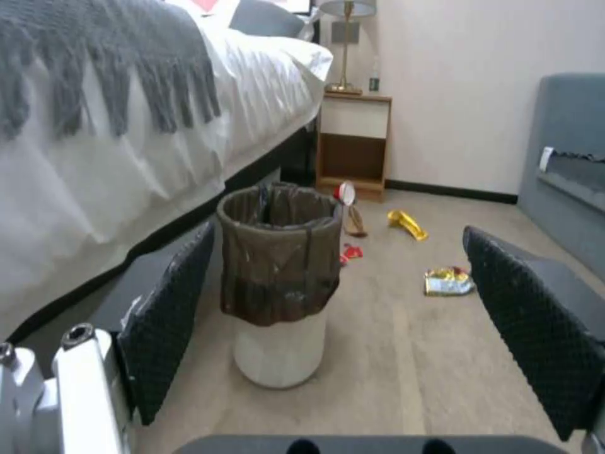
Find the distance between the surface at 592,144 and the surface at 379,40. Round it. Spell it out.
one hundred twelve centimetres

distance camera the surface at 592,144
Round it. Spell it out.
one hundred forty-six centimetres

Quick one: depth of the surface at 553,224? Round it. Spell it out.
one hundred thirty-six centimetres

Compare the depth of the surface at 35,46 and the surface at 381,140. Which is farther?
the surface at 381,140

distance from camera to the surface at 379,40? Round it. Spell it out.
one hundred seventy-three centimetres

